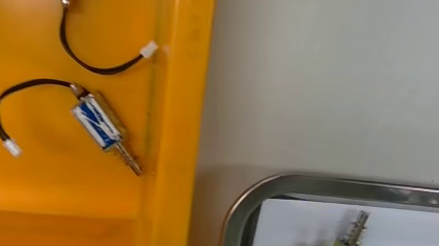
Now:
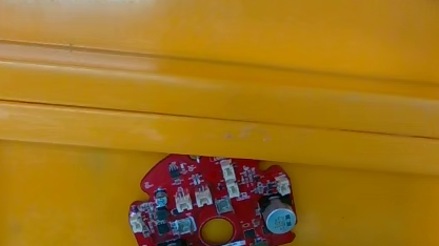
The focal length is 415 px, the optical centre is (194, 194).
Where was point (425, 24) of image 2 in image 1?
[54, 169]
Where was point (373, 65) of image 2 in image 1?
[13, 202]
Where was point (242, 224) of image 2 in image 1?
out of view
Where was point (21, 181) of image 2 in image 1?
out of view
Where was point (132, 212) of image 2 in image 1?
out of view
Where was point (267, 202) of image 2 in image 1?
out of view
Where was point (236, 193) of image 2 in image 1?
out of view
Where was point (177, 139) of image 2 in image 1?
out of view
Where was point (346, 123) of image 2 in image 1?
out of view
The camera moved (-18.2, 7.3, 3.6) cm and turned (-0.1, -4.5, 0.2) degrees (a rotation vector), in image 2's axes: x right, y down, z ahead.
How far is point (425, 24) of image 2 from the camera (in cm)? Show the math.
Same point in image 1: (54, 169)
Lens distortion: small
Corrected for the turn = (54, 169) rotated by (0.1, 4.5, -0.2) degrees = (89, 169)
Parallax in x = 89 − 425 = -336 px
Pixels from centre = 89 − 194 = -105 px
Depth = (focal length × move right − pixels from centre × move ahead) / parallax = (415 × (-18.2) − (-105) × 3.6) / (-336) = (-7553 − (-378)) / (-336) = -7175 / (-336) = 21.4 cm
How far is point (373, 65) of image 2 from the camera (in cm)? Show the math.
Same point in image 1: (13, 202)
Lens distortion: small
Corrected for the turn = (13, 202) rotated by (0.1, 4.5, -0.2) degrees = (51, 202)
Parallax in x = 51 − 373 = -322 px
Pixels from centre = 51 − 194 = -143 px
Depth = (focal length × move right − pixels from centre × move ahead) / parallax = (415 × (-18.2) − (-143) × 3.6) / (-322) = (-7553 − (-514.8)) / (-322) = -7038.2 / (-322) = 21.9 cm
